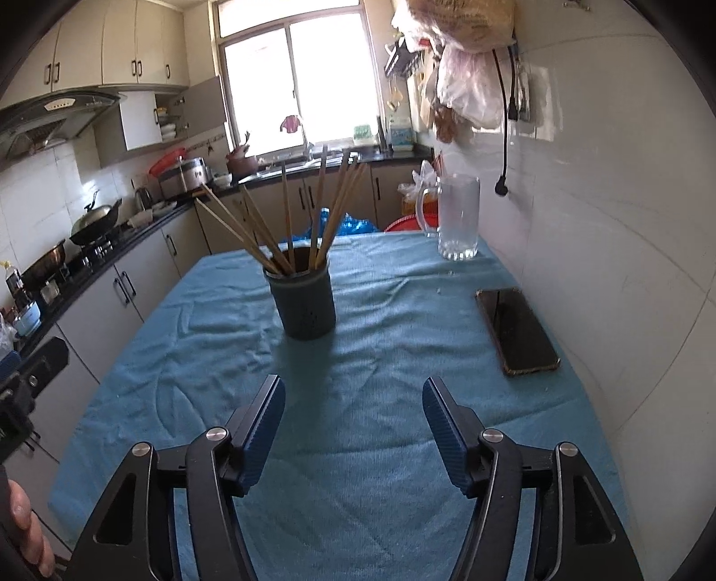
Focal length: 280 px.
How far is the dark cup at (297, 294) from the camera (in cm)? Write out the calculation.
Physical size ≈ 7.3 cm
Opposite edges: (275, 303), (330, 283)
Size in pixels = √((330 - 275)² + (303 - 283)²) = 59 px
Distance from the camera = focal length × physical size / size in pixels = 280 × 7.3 / 59 = 34.6 cm
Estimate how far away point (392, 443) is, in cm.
23.0
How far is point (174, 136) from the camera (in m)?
1.50
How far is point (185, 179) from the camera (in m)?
1.30
